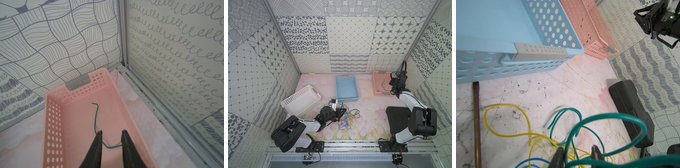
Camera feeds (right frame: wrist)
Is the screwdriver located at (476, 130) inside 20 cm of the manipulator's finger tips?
yes
